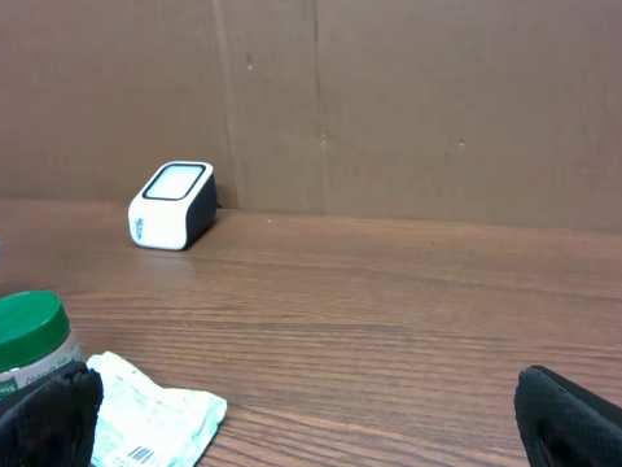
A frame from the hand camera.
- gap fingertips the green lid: 24.6 cm
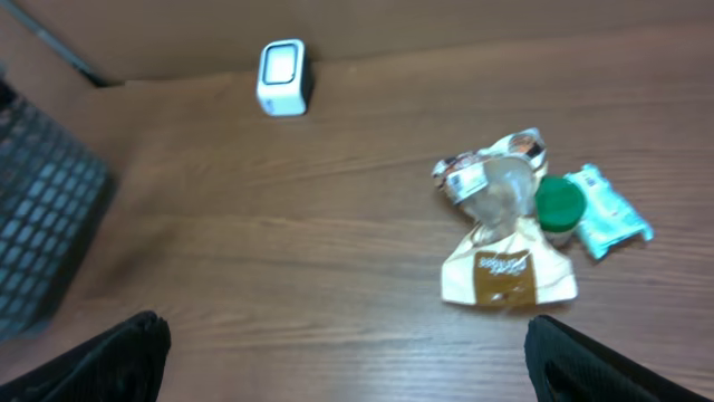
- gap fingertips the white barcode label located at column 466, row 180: 40.7 cm
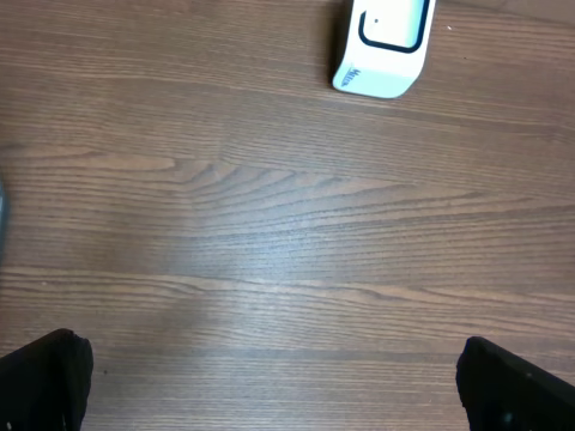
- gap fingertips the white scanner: 40.2 cm
